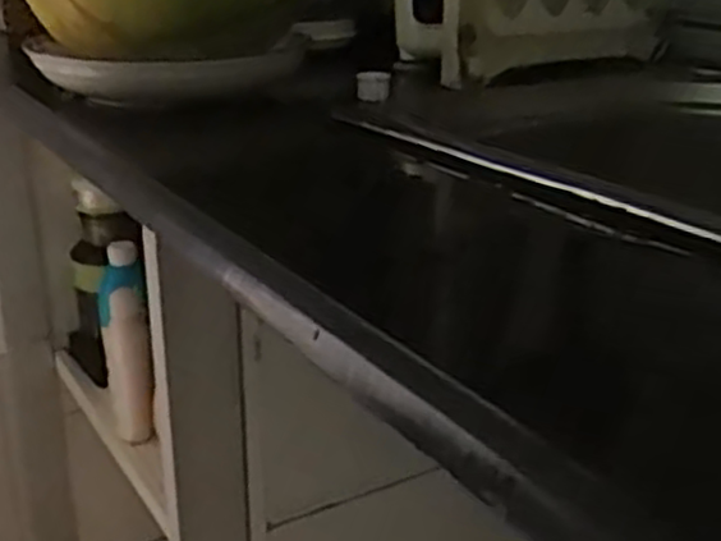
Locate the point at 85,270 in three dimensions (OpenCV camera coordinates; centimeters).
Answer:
(-34.8, 0.0, 111.0)

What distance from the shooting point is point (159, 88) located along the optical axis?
0.579 meters

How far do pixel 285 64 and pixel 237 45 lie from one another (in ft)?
0.124

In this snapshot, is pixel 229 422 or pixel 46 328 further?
pixel 46 328

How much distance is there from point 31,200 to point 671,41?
766 mm

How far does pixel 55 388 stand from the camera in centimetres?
118.2

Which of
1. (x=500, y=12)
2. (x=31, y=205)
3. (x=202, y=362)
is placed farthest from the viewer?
(x=31, y=205)

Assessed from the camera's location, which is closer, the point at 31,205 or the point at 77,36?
the point at 77,36

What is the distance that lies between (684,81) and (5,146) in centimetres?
76.8

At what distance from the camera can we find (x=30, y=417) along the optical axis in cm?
117.0

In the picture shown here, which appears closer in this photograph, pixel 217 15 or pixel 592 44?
pixel 217 15

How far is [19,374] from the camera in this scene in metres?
1.158

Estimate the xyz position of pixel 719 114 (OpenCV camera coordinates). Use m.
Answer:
(0.289, -0.126, 0.709)

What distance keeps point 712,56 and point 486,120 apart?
28.1 centimetres

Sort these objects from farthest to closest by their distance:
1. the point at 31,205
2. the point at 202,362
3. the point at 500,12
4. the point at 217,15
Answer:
the point at 31,205, the point at 500,12, the point at 202,362, the point at 217,15

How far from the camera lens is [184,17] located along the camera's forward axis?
0.544 m

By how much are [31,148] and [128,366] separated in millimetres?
309

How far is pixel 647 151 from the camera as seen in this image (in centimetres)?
67.6

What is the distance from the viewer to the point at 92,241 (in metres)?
1.087

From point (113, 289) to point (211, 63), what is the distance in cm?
46.8

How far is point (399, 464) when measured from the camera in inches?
28.20

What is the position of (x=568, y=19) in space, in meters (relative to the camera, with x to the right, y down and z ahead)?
(0.182, -0.220, 0.771)

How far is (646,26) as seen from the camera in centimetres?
81.7
